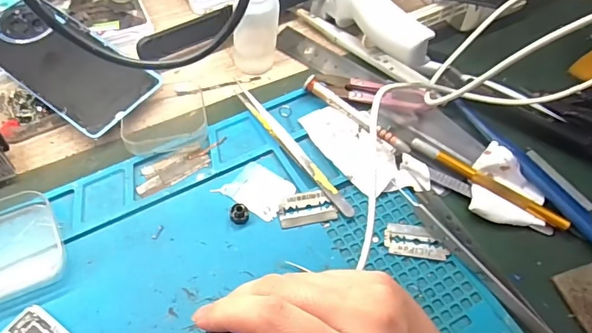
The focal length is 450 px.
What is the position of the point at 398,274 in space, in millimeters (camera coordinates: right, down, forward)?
(66, 71, 300)

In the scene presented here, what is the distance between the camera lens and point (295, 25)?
0.415m

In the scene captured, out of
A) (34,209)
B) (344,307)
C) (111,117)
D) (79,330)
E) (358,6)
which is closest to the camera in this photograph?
(344,307)

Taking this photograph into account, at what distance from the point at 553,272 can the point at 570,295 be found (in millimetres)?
16

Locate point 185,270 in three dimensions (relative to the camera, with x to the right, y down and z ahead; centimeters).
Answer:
(-7.2, 6.8, 28.4)

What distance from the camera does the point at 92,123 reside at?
0.317 m

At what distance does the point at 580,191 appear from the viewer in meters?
0.351

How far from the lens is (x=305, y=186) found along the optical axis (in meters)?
0.321

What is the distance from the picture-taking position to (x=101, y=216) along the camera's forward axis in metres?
0.294

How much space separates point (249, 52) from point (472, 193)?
0.200 metres

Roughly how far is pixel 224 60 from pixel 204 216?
0.484 ft

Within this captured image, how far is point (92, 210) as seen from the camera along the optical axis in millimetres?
294

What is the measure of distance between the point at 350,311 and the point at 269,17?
236 mm

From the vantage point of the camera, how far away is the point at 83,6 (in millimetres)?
395

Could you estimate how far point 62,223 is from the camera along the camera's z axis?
28.5cm

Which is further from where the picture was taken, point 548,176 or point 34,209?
point 548,176

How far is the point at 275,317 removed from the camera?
7.50 inches

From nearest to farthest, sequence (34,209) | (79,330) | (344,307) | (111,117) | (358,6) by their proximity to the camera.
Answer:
1. (344,307)
2. (79,330)
3. (34,209)
4. (111,117)
5. (358,6)

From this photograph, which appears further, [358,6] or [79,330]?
[358,6]

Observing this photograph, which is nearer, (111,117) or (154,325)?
(154,325)

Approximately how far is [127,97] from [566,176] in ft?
1.084

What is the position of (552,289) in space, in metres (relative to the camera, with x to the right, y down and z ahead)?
(0.164, 0.080, 0.307)

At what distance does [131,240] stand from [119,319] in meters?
0.052
